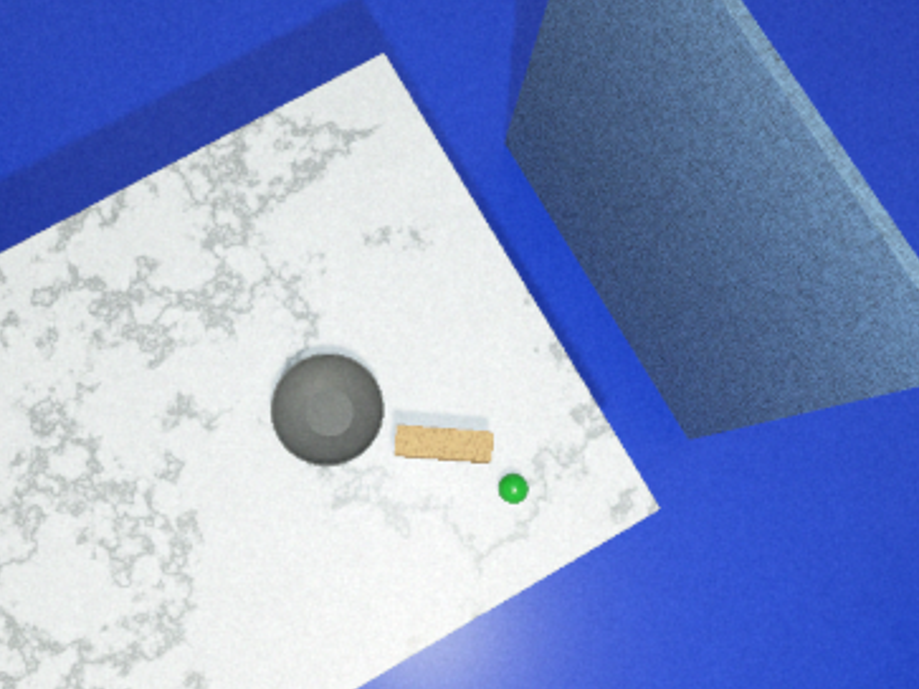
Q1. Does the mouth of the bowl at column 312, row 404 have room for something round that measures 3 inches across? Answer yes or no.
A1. Yes.

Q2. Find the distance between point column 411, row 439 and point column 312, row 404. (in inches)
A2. 6 inches.

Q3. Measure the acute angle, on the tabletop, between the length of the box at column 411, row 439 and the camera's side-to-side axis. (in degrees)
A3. 4 degrees.

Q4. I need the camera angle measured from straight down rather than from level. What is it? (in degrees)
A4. 11 degrees.

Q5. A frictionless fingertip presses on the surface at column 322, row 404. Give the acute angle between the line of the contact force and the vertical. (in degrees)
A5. 2 degrees.

